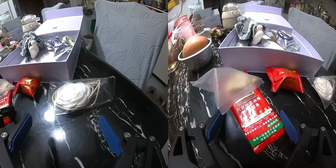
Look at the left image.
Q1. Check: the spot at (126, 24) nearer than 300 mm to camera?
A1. No.

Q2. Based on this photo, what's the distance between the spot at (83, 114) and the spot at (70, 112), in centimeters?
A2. Best guess: 2.3 cm.

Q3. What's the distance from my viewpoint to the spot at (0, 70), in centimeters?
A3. The camera is 20.1 cm from the spot at (0, 70).

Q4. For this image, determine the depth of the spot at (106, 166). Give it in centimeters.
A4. The camera is 10.0 cm from the spot at (106, 166).

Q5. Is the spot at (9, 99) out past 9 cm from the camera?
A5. Yes.

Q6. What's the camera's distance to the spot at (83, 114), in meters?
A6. Maybe 0.164 m.

